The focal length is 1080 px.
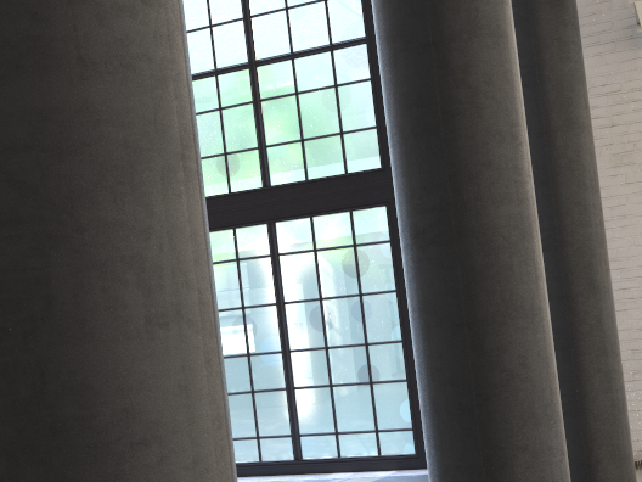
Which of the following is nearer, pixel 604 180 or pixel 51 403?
pixel 51 403

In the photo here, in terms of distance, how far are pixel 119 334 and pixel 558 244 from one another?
6.06 m

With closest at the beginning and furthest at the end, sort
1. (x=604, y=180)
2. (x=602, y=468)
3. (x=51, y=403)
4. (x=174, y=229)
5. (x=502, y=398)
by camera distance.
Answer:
(x=51, y=403)
(x=174, y=229)
(x=502, y=398)
(x=602, y=468)
(x=604, y=180)

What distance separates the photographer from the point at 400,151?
13.8 feet

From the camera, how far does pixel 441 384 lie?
13.4ft

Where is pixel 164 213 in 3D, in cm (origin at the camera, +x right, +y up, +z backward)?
(-18, 3, -125)

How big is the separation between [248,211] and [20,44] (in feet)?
27.4

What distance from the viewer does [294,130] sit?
943cm

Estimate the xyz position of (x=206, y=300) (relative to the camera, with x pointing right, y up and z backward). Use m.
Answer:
(-0.14, -0.07, -1.32)

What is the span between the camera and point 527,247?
4114 millimetres

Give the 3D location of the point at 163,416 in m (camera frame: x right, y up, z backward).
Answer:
(-0.18, -0.20, -1.21)

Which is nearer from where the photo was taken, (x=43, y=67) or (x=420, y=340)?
(x=43, y=67)

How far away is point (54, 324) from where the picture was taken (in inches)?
44.8

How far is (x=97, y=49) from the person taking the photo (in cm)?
121

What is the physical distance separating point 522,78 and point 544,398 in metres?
3.46

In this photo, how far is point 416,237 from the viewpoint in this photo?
164 inches

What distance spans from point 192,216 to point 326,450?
8190 mm

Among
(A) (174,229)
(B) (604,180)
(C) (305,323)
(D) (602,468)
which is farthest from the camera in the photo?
(C) (305,323)

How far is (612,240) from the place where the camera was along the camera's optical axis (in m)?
8.27

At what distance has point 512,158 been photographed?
13.5 ft

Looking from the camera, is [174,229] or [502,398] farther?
[502,398]

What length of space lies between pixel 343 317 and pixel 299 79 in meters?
2.08

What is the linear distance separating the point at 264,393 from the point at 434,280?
5.59 m
